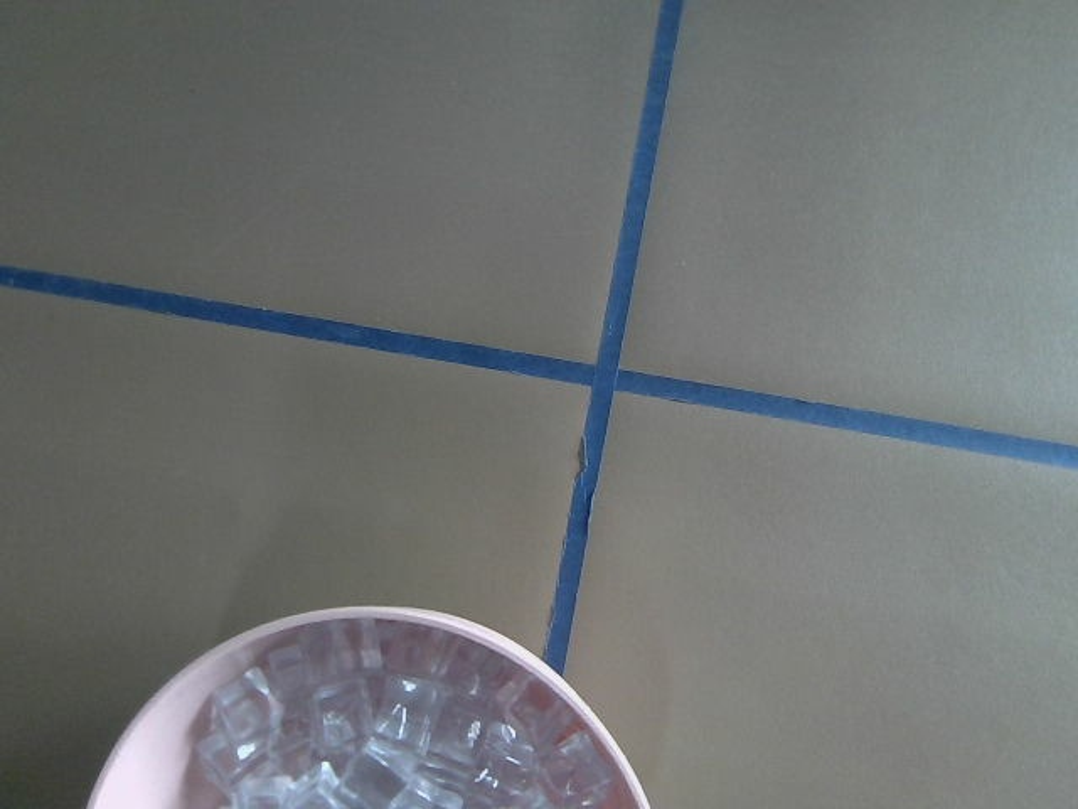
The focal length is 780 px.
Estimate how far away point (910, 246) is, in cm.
35.4
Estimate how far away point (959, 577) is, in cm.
34.7
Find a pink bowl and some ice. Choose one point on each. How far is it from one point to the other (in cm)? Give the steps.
Pink bowl: pixel (147, 774), depth ≈ 28.6 cm
Ice: pixel (406, 720), depth ≈ 28.7 cm
Offset in the image plane ≈ 9.8 cm
Depth offset = 28.7 - 28.6 = 0.1 cm
Straight-line distance = √(offset in the image plane² + depth offset²) = √(9.8² + 0.1²) = 9.8 cm
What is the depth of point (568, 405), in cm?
35.9
